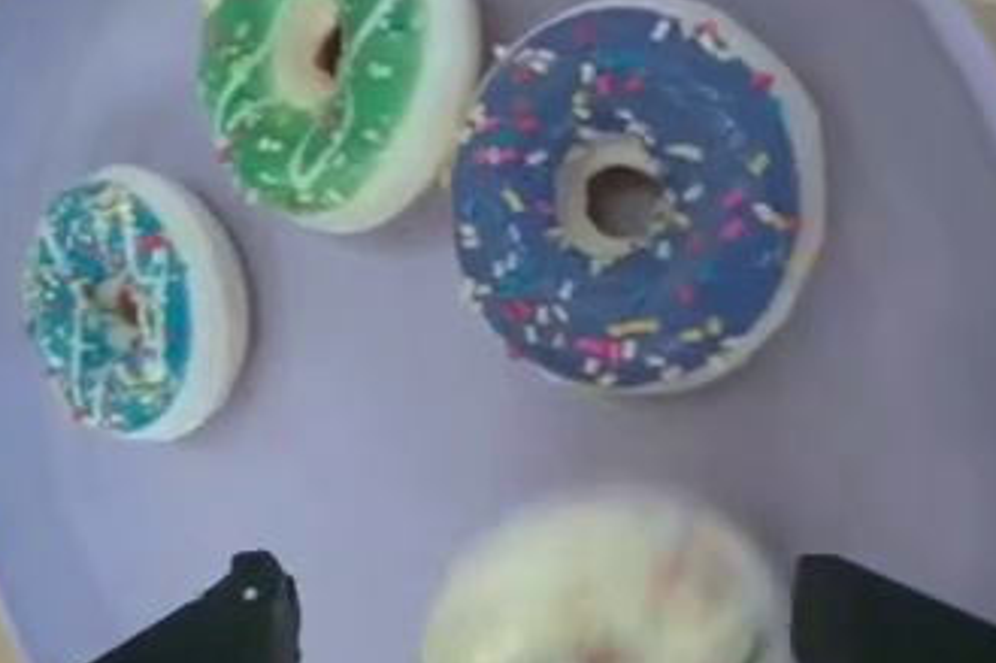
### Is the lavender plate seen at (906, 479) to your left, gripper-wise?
no

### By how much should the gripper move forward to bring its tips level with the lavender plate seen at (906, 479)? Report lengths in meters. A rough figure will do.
0.01 meters more.

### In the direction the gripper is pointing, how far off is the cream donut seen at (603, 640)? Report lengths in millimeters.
That'd be 16 millimeters.

